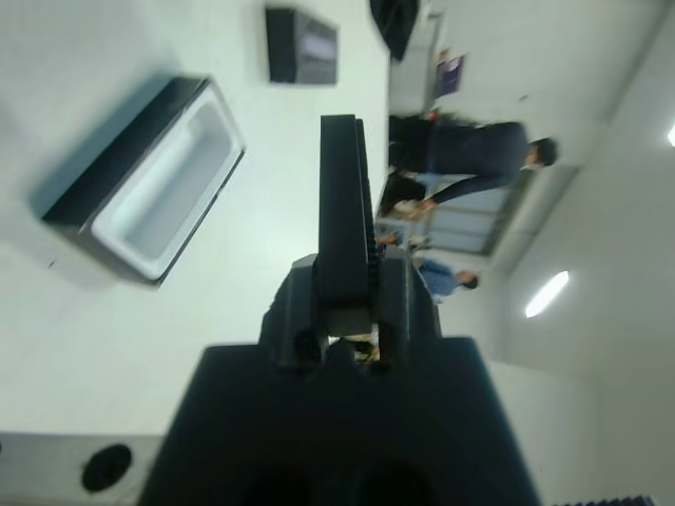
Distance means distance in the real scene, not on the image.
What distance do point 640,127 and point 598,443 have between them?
301.6 centimetres

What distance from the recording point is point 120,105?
0.141 metres

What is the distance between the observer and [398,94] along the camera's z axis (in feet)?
11.871

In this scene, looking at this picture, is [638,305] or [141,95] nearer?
[141,95]

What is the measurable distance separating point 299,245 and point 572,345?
159.80 inches

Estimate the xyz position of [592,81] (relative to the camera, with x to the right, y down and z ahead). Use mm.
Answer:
(2446, -1897, 3070)

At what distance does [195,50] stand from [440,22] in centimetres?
309.8

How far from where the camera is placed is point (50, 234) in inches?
4.83

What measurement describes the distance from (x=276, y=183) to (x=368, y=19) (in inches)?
15.39

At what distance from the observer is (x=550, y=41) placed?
2.939 m

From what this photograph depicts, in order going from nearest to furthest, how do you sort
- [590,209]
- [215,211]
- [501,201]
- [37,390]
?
[37,390], [215,211], [590,209], [501,201]

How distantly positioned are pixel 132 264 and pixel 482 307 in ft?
17.018

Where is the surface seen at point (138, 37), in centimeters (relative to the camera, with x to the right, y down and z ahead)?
(-9.8, -10.9, 14.3)

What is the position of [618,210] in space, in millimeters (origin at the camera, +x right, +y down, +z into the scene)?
(2658, -595, 3040)

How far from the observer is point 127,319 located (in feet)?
0.543

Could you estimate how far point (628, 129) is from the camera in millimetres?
2996

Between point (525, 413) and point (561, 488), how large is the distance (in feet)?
2.180

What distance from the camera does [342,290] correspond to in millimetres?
92

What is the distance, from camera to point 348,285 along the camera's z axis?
0.305 feet

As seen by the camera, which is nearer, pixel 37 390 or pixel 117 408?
pixel 37 390

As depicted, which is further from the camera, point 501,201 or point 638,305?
point 501,201

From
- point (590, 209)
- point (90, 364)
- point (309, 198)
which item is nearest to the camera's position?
point (90, 364)

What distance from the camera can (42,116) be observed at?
0.367ft
